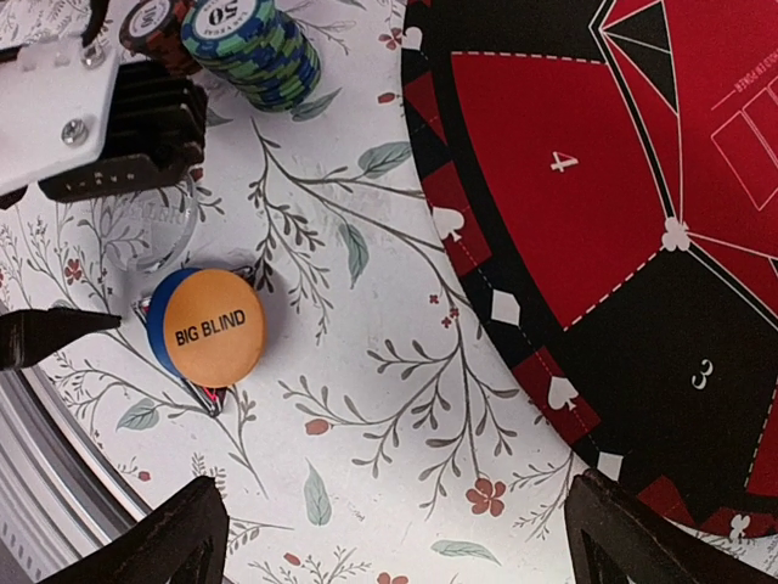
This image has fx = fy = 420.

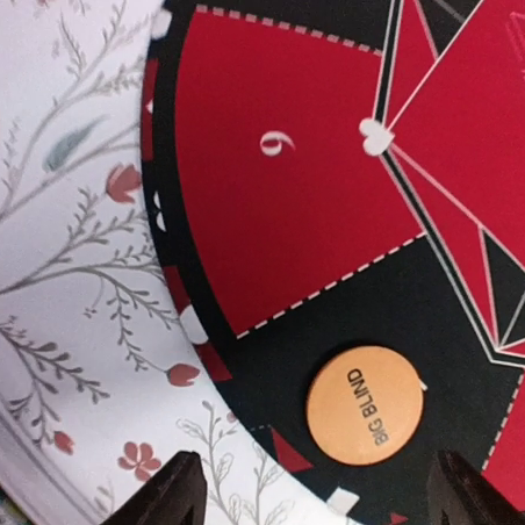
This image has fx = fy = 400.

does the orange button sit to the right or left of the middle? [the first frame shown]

left

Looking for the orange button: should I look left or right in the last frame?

right

